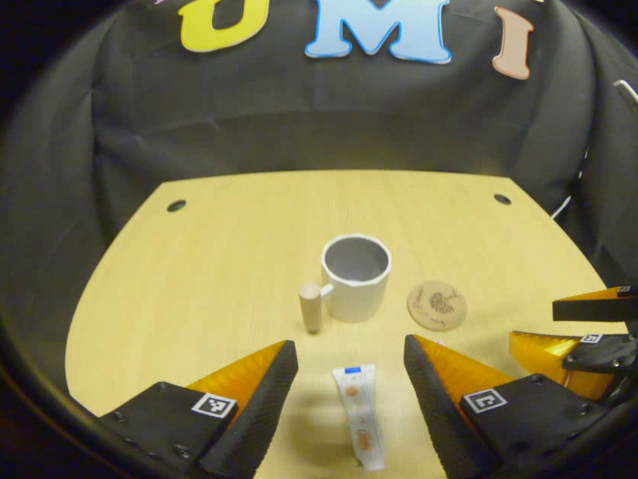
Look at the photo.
In the depth comparison of the surface at 534,307 and the surface at 413,353, the closer one is the surface at 413,353.
Measured point to point, the surface at 279,213 and the surface at 413,353 are 47.0 cm apart.
The range from the camera to the surface at 279,213 is 54.2 cm.
The camera is separated from the surface at 317,89 by 56.8 cm.
The actual distance between the surface at 181,147 and the surface at 183,80 is close to 27.2 cm.
The Euclidean distance from the surface at 534,307 to the surface at 217,397 measures 48.0 cm.
In this image, the depth of the surface at 217,397 is roughly 7.5 cm.
The camera is separated from the surface at 183,80 by 52.9 cm.
